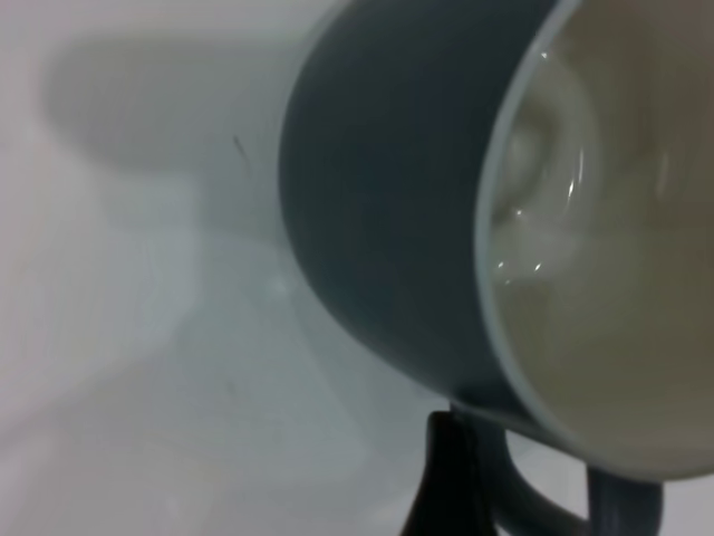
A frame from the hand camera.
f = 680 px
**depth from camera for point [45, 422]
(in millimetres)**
roughly 166 mm

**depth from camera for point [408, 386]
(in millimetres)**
roughly 199 mm

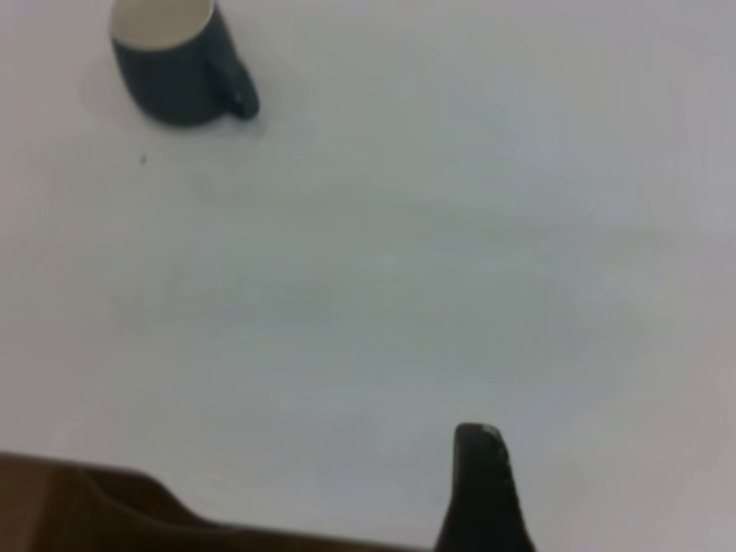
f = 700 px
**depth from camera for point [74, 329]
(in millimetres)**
roughly 514 mm

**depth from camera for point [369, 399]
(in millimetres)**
roughly 482 mm

